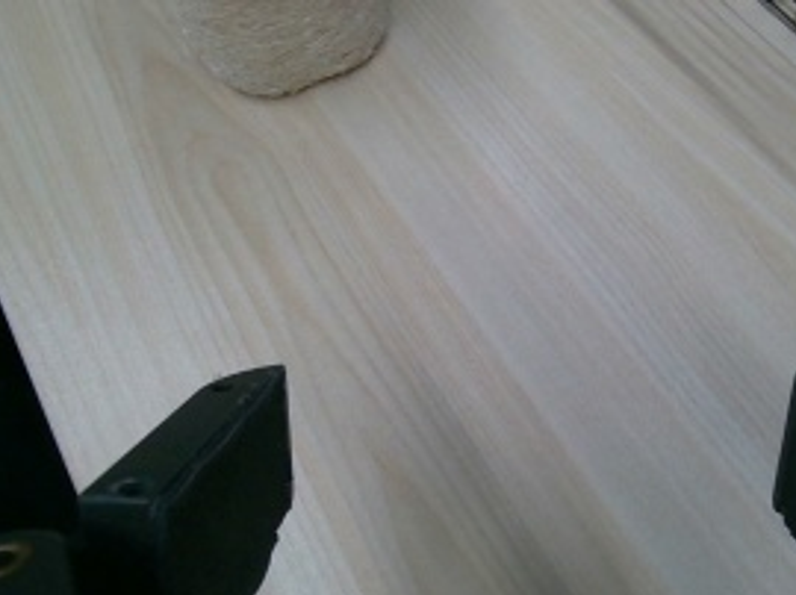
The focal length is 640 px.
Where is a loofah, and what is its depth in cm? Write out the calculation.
Position in the image: (275, 45)
Edge pixels: (193, 48), (375, 48)
Span in the image = 375 − 193 = 182 px
Actual span ≈ 5.4 cm
Distance from the camera = focal length × actual span / span in the image = 640 × 5.4 / 182 = 19.0 cm
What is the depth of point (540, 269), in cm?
17.5
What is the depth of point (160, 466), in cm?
6.8
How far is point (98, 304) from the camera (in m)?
0.18
